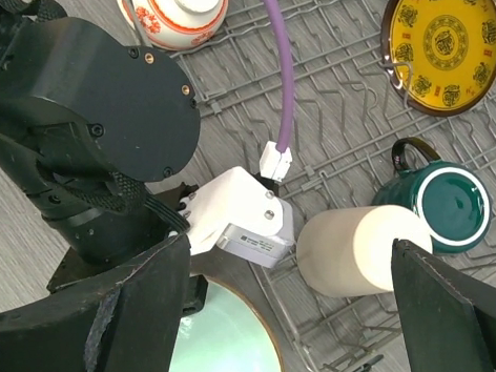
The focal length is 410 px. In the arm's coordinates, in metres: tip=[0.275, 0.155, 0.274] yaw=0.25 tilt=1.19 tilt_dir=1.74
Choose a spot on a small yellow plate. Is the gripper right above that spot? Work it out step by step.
Small yellow plate: at (440, 24)
Spot straight below the gripper: (240, 293)
Offset right in the image ~ 0.188 m
Offset up in the image ~ 0.271 m
Image right, in the arm's axes = (cos(yaw), sin(yaw)) = (cos(0.25), sin(0.25)) = (0.969, 0.247)
Image up, in the arm's axes = (-sin(yaw), cos(yaw)) = (-0.247, 0.969)
Move = offset right * image right + offset up * image up = 0.188 * (0.969, 0.247) + 0.271 * (-0.247, 0.969) = (0.115, 0.309) m
New position = tip + move = (0.275, 0.155) + (0.115, 0.309) = (0.390, 0.464) m
Length of the move = sqrt(0.115**2 + 0.309**2) = 0.330 m
Lined up (within 0.02 m)? 0.330 >= 0.02, so no
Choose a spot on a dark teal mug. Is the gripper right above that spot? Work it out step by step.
Dark teal mug: at (443, 192)
Spot straight below the gripper: (240, 293)
Offset right in the image ~ 0.167 m
Offset up in the image ~ 0.085 m
Image right, in the arm's axes = (cos(yaw), sin(yaw)) = (cos(0.25), sin(0.25)) = (0.969, 0.247)
Image up, in the arm's axes = (-sin(yaw), cos(yaw)) = (-0.247, 0.969)
Move = offset right * image right + offset up * image up = 0.167 * (0.969, 0.247) + 0.085 * (-0.247, 0.969) = (0.141, 0.124) m
New position = tip + move = (0.275, 0.155) + (0.141, 0.124) = (0.416, 0.279) m
Length of the move = sqrt(0.141**2 + 0.124**2) = 0.188 m
Lined up (within 0.02 m)? 0.188 >= 0.02, so no
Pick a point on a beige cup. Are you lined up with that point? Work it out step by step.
Beige cup: at (343, 250)
Spot straight below the gripper: (240, 293)
Offset right in the image ~ 0.067 m
Offset up in the image ~ 0.026 m
Image right, in the arm's axes = (cos(yaw), sin(yaw)) = (cos(0.25), sin(0.25)) = (0.969, 0.247)
Image up, in the arm's axes = (-sin(yaw), cos(yaw)) = (-0.247, 0.969)
Move = offset right * image right + offset up * image up = 0.067 * (0.969, 0.247) + 0.026 * (-0.247, 0.969) = (0.059, 0.042) m
New position = tip + move = (0.275, 0.155) + (0.059, 0.042) = (0.334, 0.197) m
Length of the move = sqrt(0.059**2 + 0.042**2) = 0.072 m
Lined up (within 0.02 m)? 0.072 >= 0.02, so no
